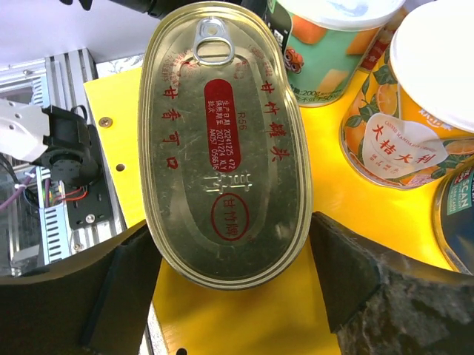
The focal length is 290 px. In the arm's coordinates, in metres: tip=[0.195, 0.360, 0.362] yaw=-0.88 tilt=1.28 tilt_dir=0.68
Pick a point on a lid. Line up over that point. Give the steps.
Lid: pixel (224, 160)
Spot straight below the gripper: (238, 216)
Offset right in the picture ≈ -0.007 m
Offset up in the picture ≈ 0.014 m
Picture right, in the arm's axes = (cos(yaw), sin(yaw)) = (cos(-0.88), sin(-0.88)) = (0.637, -0.771)
Picture up, in the arm's axes = (-sin(yaw), cos(yaw)) = (0.771, 0.637)
Move = offset right * picture right + offset up * picture up = -0.007 * (0.637, -0.771) + 0.014 * (0.771, 0.637) = (0.006, 0.014) m
Target = tip + move = (0.195, 0.360) + (0.006, 0.014) = (0.201, 0.374) m
Distance to move = sqrt(0.006^2 + 0.014^2) = 0.015 m
Lined up already (within 0.02 m)? 0.015 < 0.02, so yes
